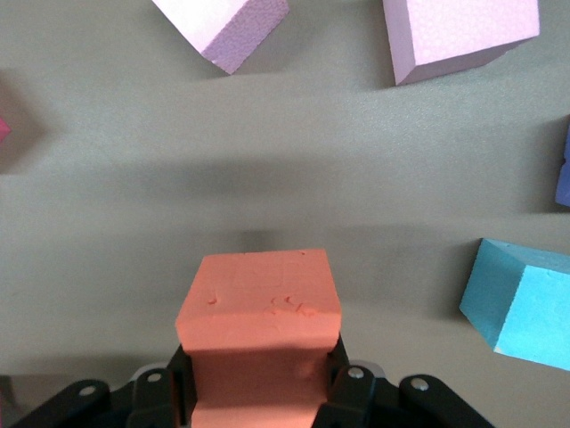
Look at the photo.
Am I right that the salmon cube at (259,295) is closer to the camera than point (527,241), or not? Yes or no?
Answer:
yes
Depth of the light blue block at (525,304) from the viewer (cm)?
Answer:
20cm
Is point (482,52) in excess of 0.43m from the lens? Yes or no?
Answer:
no
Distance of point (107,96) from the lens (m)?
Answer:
0.27m
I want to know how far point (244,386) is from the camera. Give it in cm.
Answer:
13cm
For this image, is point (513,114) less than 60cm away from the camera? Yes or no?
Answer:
yes
